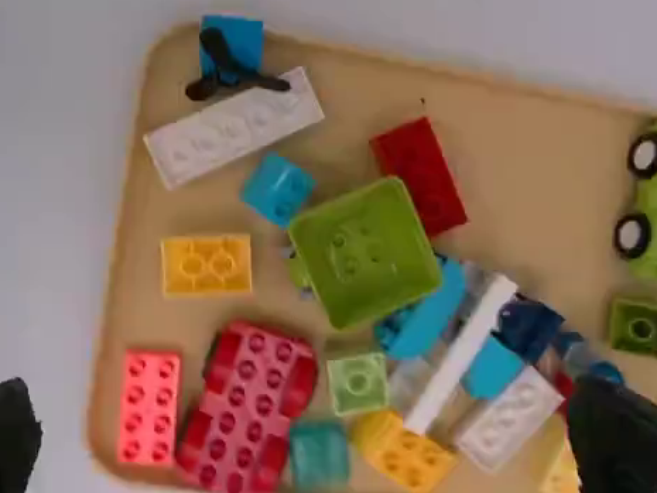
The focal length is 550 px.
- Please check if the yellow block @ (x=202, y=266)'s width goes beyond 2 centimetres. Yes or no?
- yes
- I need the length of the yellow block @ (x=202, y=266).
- approximately 4.7 centimetres
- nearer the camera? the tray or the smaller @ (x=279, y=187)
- the smaller
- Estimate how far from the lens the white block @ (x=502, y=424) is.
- approximately 32.8 centimetres
